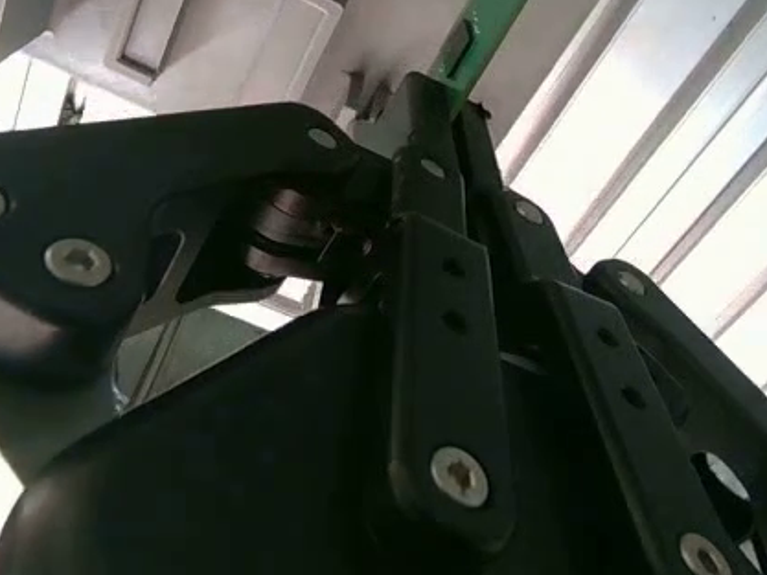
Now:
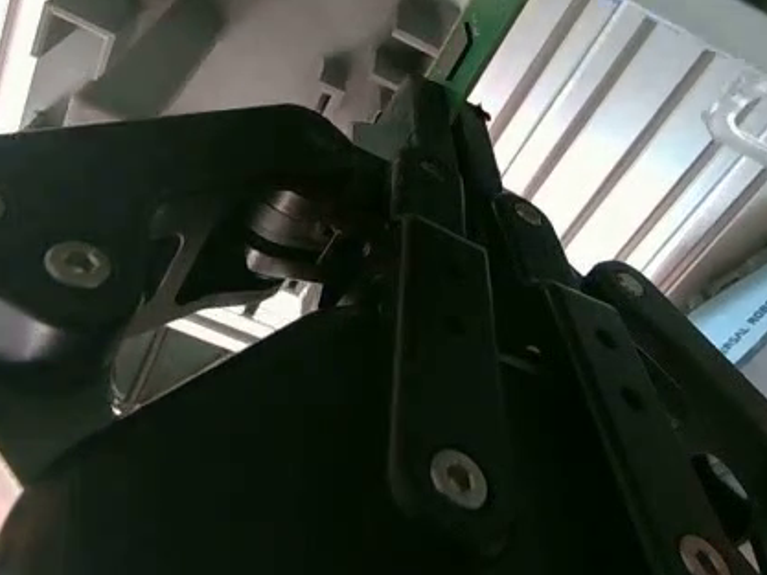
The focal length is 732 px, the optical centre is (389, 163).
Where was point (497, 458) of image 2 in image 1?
on the gripper
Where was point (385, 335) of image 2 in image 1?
on the gripper
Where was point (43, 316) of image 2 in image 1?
on the gripper
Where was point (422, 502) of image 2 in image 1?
on the gripper
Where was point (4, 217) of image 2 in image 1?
on the gripper
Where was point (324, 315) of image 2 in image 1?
on the gripper
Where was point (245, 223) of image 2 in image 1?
on the gripper
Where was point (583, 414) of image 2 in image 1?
on the gripper
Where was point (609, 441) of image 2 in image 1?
on the gripper
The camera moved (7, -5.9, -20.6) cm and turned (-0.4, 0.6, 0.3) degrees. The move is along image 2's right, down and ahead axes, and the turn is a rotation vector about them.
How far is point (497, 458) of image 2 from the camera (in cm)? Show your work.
In image 1: it moves with the camera, so can't triangulate
Depth by eye ≈ 7.0 cm
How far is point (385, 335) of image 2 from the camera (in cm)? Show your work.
In image 1: it moves with the camera, so can't triangulate
Depth by eye ≈ 8.6 cm
